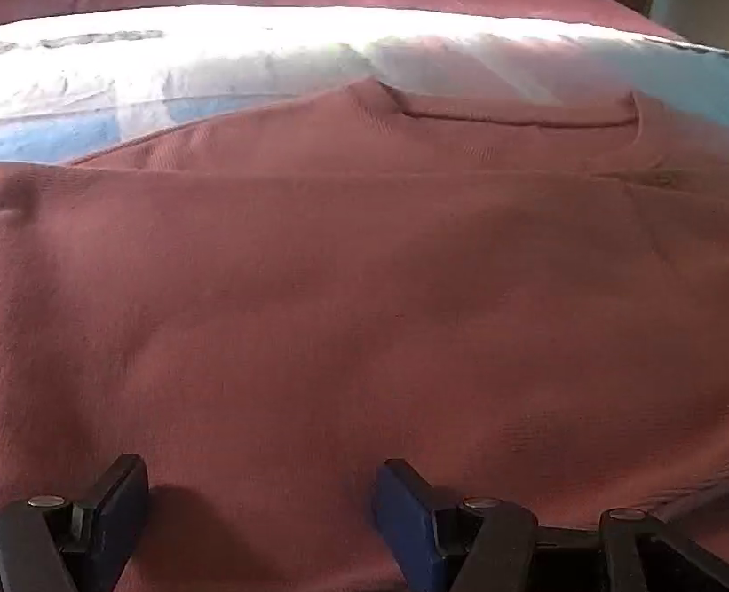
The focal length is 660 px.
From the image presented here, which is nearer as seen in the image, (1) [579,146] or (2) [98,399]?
(2) [98,399]

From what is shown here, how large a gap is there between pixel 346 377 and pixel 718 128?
0.303 metres

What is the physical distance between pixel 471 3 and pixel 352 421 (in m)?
1.407

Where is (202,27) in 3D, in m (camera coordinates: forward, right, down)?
(0.377, -0.095, -0.165)

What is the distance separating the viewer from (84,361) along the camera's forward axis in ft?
0.562

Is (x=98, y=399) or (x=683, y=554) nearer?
(x=683, y=554)

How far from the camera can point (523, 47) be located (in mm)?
411

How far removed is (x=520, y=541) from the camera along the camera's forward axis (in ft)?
0.300

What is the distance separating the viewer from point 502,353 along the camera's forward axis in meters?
0.189

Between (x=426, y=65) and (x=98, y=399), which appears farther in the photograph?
(x=426, y=65)

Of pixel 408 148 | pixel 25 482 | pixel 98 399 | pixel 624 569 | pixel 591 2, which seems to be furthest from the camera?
pixel 591 2

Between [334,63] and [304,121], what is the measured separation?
74 mm

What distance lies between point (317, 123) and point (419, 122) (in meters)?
0.047

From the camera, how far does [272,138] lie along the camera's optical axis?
273 mm

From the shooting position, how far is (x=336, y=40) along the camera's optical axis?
14.77 inches

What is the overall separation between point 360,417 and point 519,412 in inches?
1.70

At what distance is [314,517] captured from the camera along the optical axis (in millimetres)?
150

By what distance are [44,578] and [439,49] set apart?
1.217 feet

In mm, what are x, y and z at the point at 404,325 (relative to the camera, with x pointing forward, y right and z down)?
(193, 12, 8)

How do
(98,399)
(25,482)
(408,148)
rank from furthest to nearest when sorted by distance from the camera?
(408,148) > (98,399) > (25,482)

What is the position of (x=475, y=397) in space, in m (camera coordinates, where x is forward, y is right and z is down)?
(0.179, 0.030, 0.027)

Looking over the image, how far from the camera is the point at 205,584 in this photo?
133 mm

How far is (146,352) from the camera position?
0.178 meters
